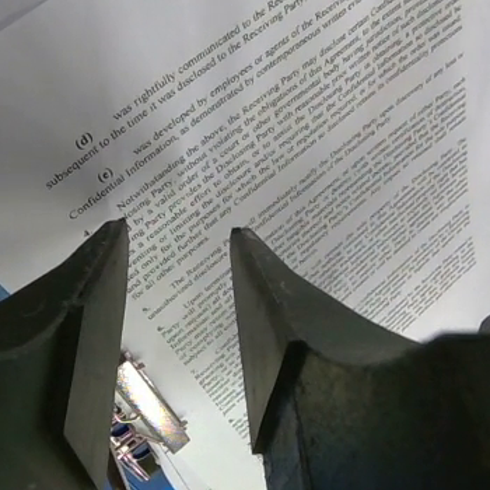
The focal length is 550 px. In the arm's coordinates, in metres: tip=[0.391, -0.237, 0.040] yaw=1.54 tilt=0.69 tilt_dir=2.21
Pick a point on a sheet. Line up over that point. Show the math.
Sheet: pixel (276, 70)
Where the gripper would land: (146, 205)
Offset right in the image ≈ 0.046 m
Offset up in the image ≈ 0.035 m
Image right, in the arm's axes = (cos(yaw), sin(yaw)) = (cos(1.54), sin(1.54)) = (0.031, 1.000)
Image up, in the arm's axes = (-sin(yaw), cos(yaw)) = (-1.000, 0.031)
Move = offset right * image right + offset up * image up = 0.046 * (0.031, 1.000) + 0.035 * (-1.000, 0.031) = (-0.034, 0.047) m
Goal = tip + move = (0.391, -0.237) + (-0.034, 0.047) = (0.357, -0.190) m
Length of the move = sqrt((-0.034)^2 + 0.047^2) = 0.058 m
Lined up to begin with (within 0.02 m)? 0.058 >= 0.02, so no
